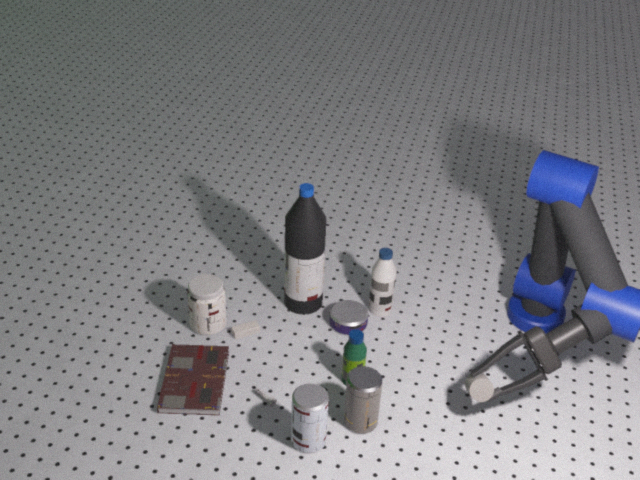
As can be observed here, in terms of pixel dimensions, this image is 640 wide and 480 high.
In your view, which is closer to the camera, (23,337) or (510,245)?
(23,337)

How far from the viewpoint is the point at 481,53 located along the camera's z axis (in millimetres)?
2994

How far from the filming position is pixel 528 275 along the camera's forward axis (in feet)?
5.587

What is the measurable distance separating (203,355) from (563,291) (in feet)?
2.510

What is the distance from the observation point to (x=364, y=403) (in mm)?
1456

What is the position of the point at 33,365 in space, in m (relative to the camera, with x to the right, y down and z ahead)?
(-0.587, 0.257, 1.626)

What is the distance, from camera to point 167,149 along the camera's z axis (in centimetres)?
234.4

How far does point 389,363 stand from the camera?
65.54 inches

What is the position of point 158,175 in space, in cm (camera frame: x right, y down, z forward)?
(-45.3, -18.1, 222.7)

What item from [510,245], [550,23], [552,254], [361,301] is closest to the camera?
[552,254]

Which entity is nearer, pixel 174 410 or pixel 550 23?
pixel 174 410

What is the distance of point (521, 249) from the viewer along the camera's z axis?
2003 millimetres

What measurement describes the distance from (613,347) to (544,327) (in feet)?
0.509

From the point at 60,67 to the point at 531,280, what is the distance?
6.111 ft

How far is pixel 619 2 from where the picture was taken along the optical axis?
3.499 meters

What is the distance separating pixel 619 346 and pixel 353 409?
64.8cm

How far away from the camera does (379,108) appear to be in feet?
8.536
